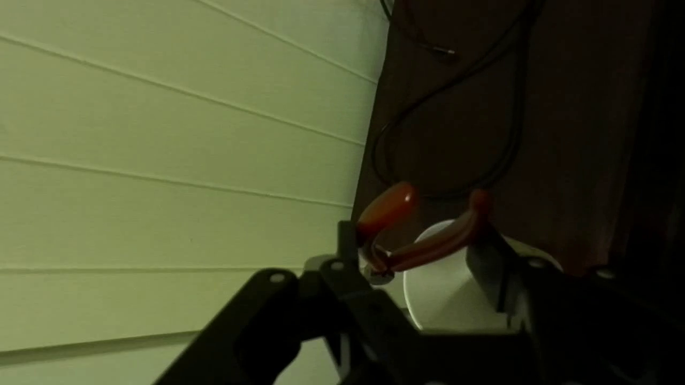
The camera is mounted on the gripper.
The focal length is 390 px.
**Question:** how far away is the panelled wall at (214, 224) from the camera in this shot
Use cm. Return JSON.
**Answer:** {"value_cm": 39.4}

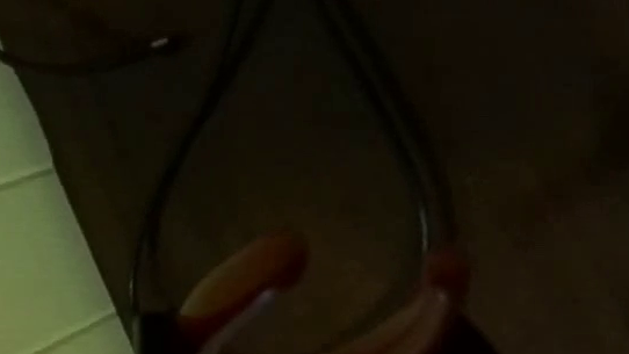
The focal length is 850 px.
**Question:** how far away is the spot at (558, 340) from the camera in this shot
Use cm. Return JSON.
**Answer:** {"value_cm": 28.9}

